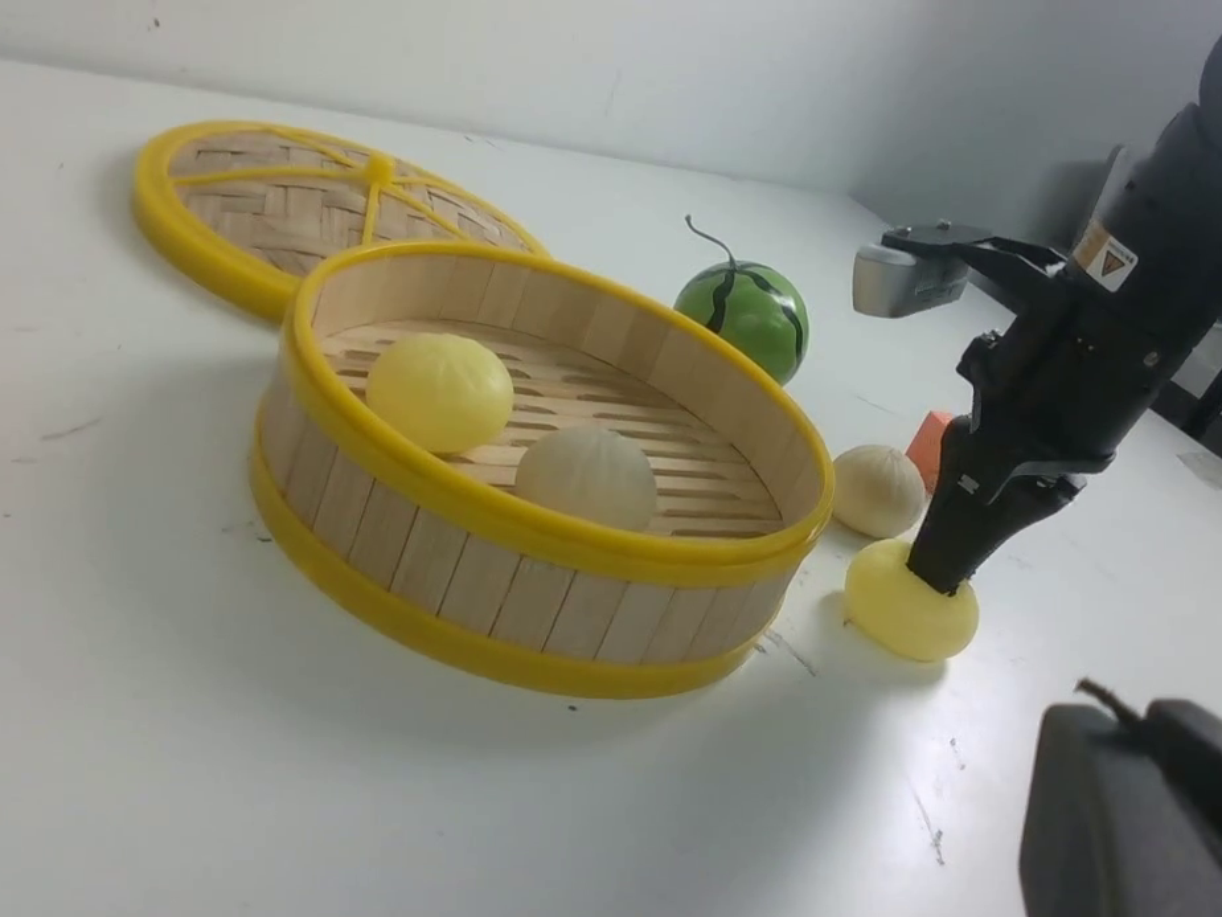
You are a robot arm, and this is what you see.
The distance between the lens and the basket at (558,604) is 395 mm.
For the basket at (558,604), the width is 199 mm.
